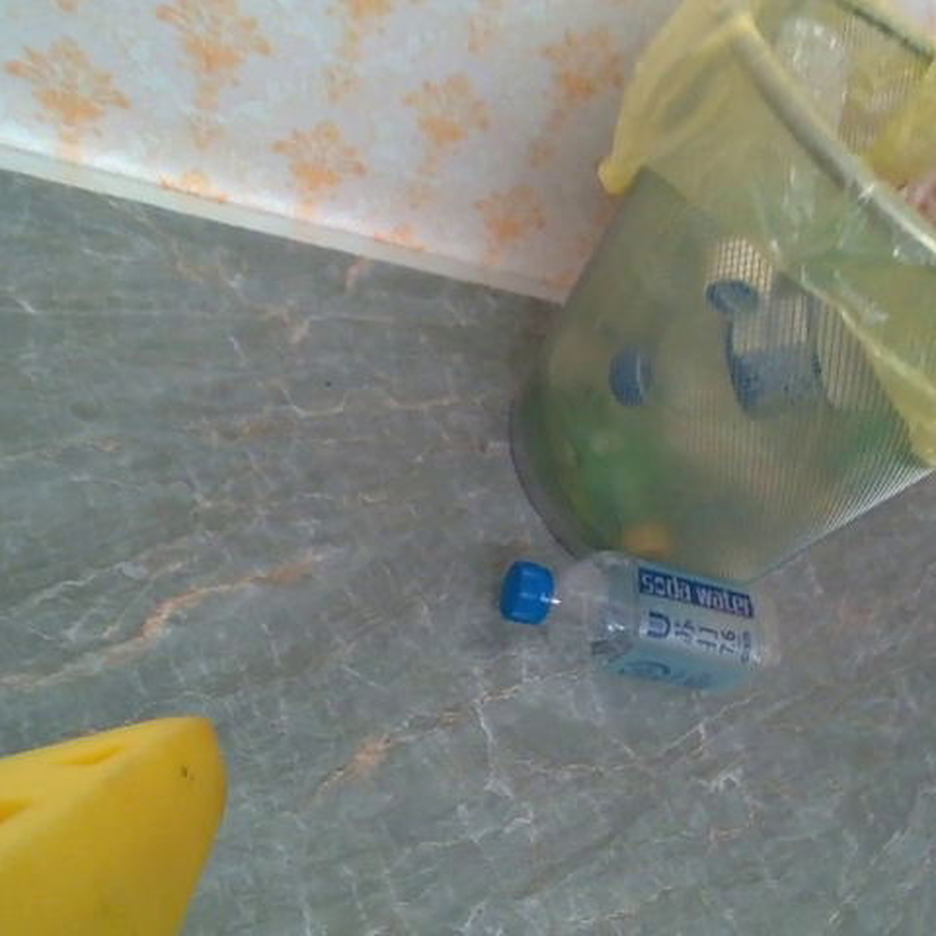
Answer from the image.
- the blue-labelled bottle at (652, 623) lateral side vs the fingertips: Right
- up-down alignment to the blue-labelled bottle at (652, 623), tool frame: Down 0.18 m
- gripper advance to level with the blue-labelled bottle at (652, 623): 0.26 m
